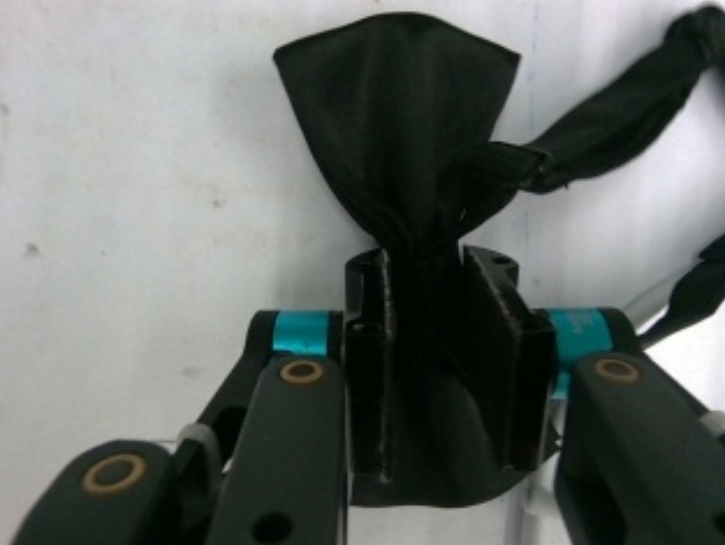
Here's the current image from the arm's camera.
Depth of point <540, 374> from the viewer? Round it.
It's roughly 0.07 meters from the lens.
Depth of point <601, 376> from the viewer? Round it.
It's roughly 0.06 meters from the lens.
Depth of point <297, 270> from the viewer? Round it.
It's roughly 0.11 meters from the lens.
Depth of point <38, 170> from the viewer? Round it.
It's roughly 0.10 meters from the lens.
